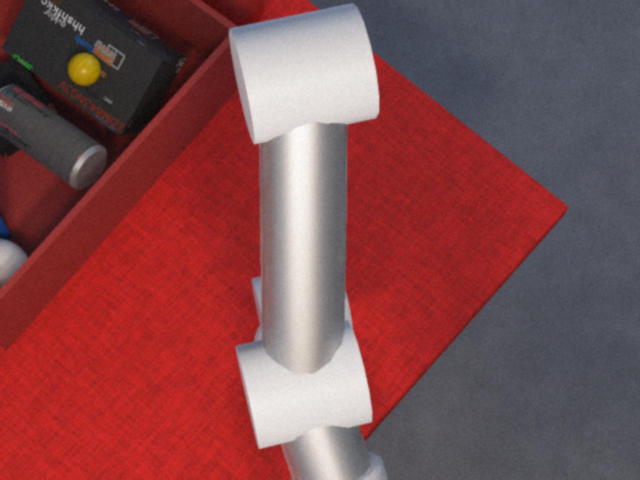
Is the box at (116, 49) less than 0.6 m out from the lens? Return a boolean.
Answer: false
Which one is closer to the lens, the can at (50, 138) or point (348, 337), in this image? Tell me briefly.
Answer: Looks like point (348, 337).
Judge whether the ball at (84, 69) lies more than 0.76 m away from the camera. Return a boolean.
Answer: true
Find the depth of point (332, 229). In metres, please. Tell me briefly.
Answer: Roughly 0.92 m.
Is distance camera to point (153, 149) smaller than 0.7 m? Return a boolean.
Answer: false
